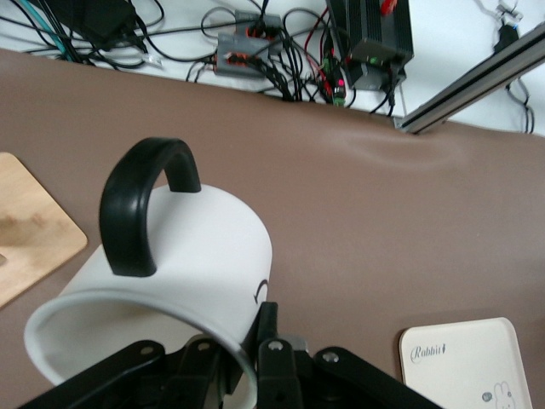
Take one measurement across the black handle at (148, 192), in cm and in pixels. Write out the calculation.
Real size ≈ 5.5 cm
Endpoints: (110, 263), (178, 140)
Apparent size = √((178 − 110)² + (263 − 140)²) = 141 px
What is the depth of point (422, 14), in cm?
88.7
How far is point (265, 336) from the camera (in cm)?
12.9
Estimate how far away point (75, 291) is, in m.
0.12
